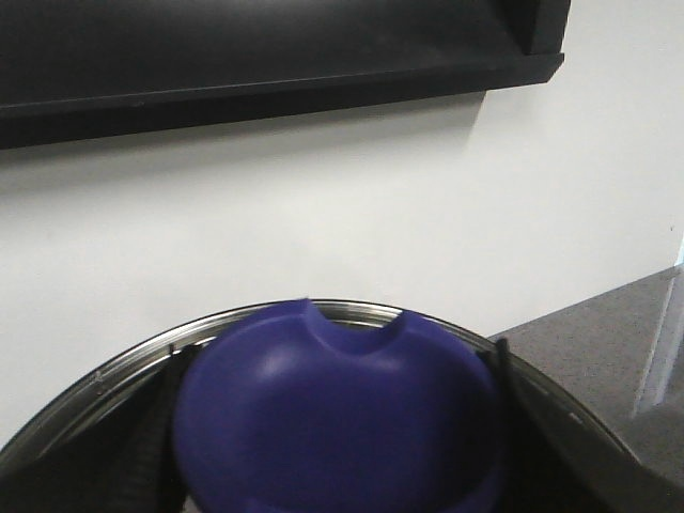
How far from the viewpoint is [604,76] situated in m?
0.550

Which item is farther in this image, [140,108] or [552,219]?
[552,219]

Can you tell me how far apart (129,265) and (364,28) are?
239 mm

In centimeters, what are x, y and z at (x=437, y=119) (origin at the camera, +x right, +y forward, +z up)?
(8.5, 47.4, 10.3)

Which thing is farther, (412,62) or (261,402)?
(412,62)

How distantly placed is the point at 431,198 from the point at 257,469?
43.8 centimetres

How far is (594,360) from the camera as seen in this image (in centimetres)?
57.4

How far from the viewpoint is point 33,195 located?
0.339 meters

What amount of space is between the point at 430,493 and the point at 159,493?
4.0cm

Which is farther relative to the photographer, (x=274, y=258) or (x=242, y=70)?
(x=274, y=258)

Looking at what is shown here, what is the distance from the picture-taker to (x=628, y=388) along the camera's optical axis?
1.756 ft

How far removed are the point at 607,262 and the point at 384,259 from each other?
34.9 cm

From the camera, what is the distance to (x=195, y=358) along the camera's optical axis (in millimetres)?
92

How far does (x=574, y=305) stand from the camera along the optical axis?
2.193 feet

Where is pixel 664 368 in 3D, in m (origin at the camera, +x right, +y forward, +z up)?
(0.340, 0.560, -0.143)

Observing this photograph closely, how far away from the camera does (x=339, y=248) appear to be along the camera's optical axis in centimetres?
47.3

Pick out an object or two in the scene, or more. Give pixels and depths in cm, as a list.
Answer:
- purple-blue lid knob (342, 397): 9.2 cm
- dark hood (268, 55): 32.9 cm

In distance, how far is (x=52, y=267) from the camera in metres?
0.361
